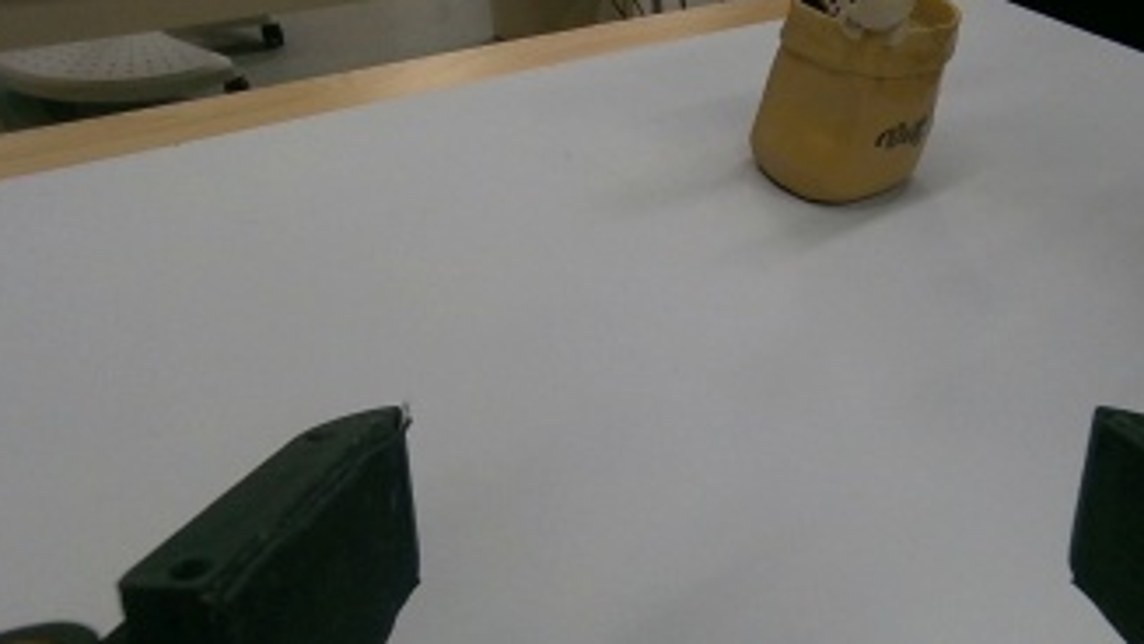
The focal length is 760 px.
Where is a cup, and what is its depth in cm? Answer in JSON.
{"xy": [855, 92], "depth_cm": 31.6}
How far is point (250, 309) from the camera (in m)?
0.268
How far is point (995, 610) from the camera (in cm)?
20.2
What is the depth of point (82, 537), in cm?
19.7
